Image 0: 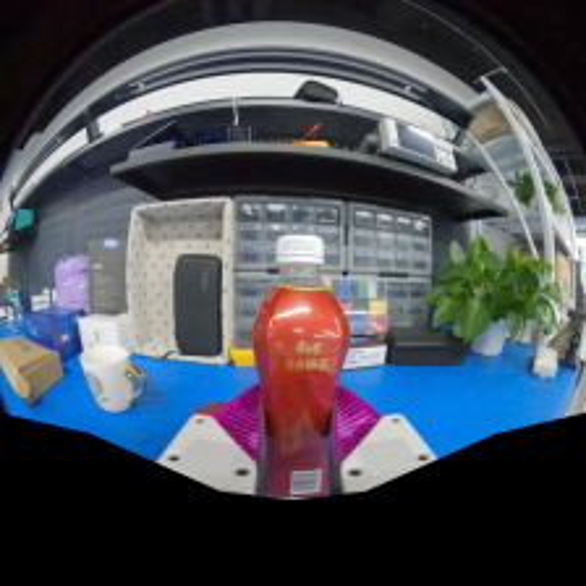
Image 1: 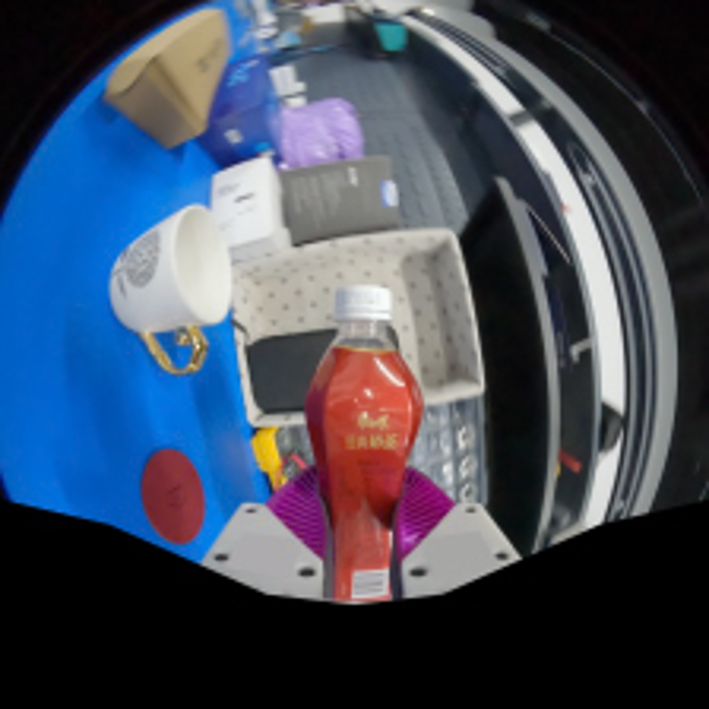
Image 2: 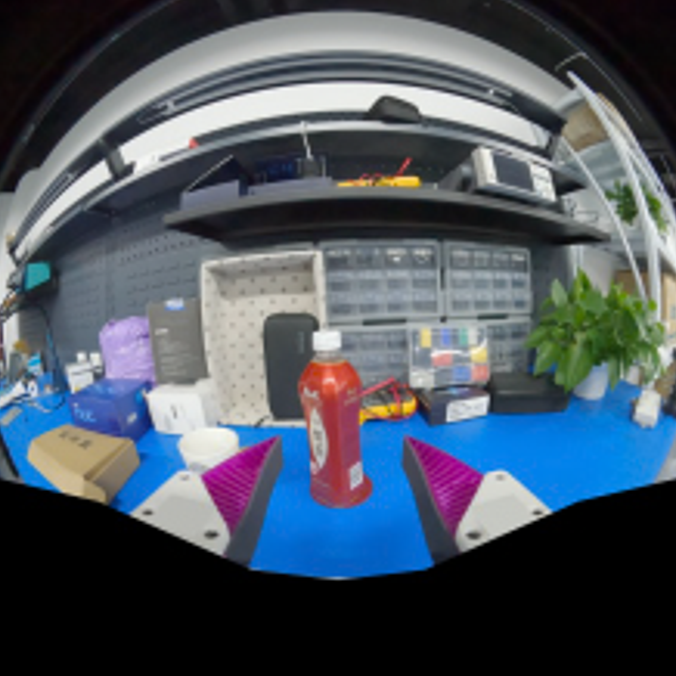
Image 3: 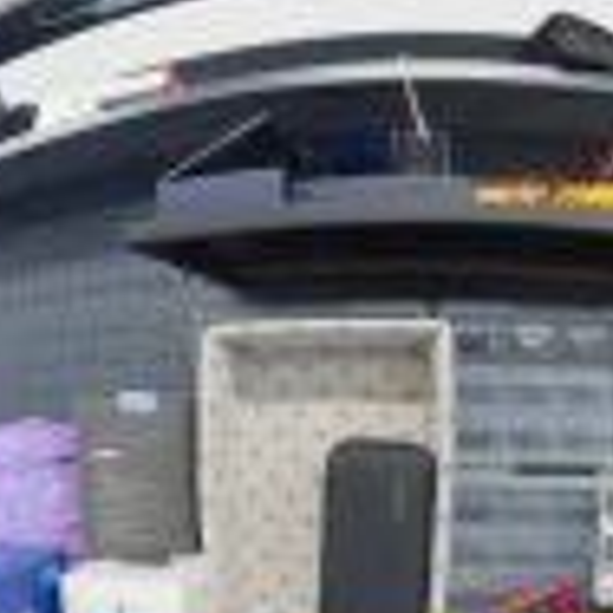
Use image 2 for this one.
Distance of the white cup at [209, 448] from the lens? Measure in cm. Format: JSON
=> {"estimate_cm": 35.6}
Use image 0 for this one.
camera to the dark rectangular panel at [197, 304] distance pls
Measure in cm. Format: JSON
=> {"estimate_cm": 44.4}
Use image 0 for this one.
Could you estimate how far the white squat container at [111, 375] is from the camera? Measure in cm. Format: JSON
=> {"estimate_cm": 20.8}
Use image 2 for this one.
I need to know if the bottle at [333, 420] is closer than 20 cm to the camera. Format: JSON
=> {"estimate": false}
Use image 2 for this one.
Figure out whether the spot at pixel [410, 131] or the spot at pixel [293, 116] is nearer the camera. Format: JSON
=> {"estimate": "spot at pixel [410, 131]"}
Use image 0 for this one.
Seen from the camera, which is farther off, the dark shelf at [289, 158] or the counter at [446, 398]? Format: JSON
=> {"estimate": "dark shelf"}
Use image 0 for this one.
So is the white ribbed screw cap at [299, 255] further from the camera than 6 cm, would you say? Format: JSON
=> {"estimate": true}
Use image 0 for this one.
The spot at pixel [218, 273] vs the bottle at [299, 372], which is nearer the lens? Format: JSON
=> {"estimate": "bottle at [299, 372]"}
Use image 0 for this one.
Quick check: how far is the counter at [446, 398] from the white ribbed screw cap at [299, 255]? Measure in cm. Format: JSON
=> {"estimate_cm": 37.4}
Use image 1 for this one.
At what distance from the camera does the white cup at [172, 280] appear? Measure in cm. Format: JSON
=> {"estimate_cm": 12.8}
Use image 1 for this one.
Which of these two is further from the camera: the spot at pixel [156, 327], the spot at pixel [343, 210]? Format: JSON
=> {"estimate": "spot at pixel [343, 210]"}
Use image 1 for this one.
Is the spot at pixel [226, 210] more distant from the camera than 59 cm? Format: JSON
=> {"estimate": false}
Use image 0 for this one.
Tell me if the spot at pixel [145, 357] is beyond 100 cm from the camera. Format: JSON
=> {"estimate": false}
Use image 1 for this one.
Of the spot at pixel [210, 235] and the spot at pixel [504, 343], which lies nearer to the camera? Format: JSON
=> {"estimate": "spot at pixel [210, 235]"}
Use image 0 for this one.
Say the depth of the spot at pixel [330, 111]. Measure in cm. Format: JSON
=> {"estimate_cm": 48.1}
